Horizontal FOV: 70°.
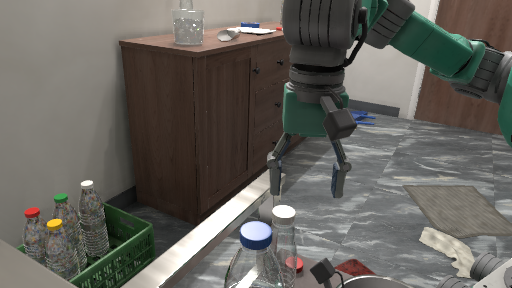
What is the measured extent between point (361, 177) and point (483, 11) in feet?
5.495

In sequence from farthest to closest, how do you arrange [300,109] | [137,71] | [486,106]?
[486,106] > [137,71] > [300,109]

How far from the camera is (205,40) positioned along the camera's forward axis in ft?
5.372

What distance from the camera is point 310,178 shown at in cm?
216.6

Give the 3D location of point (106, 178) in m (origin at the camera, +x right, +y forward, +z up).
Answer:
(-0.683, 1.678, -0.158)

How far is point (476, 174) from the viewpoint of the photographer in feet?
7.524

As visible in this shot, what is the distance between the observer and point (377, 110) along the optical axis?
3340 mm

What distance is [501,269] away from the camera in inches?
36.40

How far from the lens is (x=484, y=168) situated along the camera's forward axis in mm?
2377

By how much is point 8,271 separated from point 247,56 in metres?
1.505

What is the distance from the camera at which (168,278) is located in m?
0.551

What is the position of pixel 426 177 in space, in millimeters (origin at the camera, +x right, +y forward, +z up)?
(1036, 2232, -204)

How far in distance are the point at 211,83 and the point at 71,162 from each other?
65.7 centimetres

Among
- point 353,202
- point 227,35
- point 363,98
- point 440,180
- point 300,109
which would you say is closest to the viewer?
point 300,109

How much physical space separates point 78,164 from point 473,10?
2885mm

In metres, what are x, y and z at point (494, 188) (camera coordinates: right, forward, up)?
(1.388, 2.136, -0.259)

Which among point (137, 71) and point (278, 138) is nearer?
point (137, 71)

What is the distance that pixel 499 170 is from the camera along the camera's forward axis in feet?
7.735

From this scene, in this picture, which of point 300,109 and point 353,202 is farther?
point 353,202

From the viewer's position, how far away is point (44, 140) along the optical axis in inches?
54.25

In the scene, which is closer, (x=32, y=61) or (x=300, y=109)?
(x=300, y=109)

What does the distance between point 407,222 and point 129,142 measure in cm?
139.7

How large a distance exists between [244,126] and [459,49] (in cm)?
118.6
